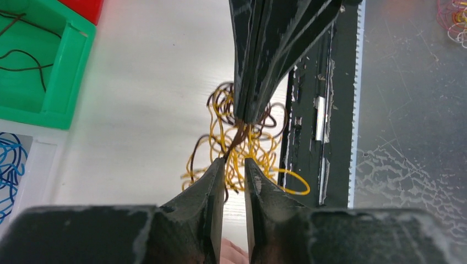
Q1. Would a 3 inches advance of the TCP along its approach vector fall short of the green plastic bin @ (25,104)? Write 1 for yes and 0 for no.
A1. 1

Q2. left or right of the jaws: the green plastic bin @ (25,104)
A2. left

